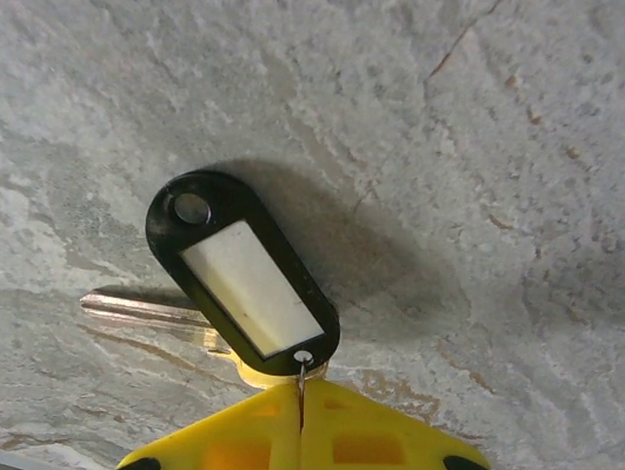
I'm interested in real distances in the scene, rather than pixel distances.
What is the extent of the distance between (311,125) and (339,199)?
15mm

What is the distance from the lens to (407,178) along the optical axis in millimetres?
80

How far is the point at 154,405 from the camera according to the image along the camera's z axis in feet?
0.385

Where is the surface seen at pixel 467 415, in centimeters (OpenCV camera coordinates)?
(4.2, 4.9, 12.6)

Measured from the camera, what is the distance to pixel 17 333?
0.325 feet

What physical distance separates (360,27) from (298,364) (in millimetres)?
68

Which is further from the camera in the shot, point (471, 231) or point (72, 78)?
point (471, 231)

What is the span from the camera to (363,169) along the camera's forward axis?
79 millimetres

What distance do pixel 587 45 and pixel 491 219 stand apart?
3.2 centimetres

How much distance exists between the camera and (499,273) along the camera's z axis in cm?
9.5

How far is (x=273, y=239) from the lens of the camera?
8.3 centimetres

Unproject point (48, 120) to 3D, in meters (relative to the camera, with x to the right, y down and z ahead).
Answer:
(-0.042, -0.018, 0.071)

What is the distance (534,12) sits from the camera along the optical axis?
0.065 metres

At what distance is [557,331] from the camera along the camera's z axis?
0.107 m

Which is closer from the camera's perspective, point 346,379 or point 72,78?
point 72,78

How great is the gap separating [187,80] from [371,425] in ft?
0.199

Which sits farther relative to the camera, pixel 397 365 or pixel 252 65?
pixel 397 365
